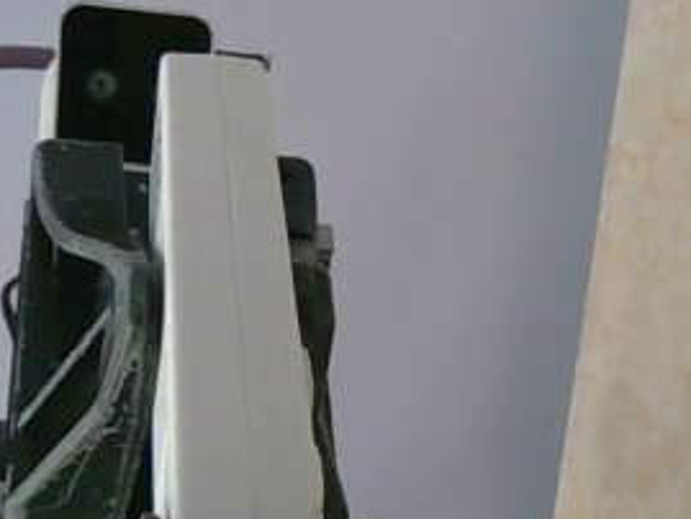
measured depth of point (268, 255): 6.4 inches
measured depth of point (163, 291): 6.6 inches
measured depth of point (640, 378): 24.3 inches
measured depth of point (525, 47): 28.5 inches
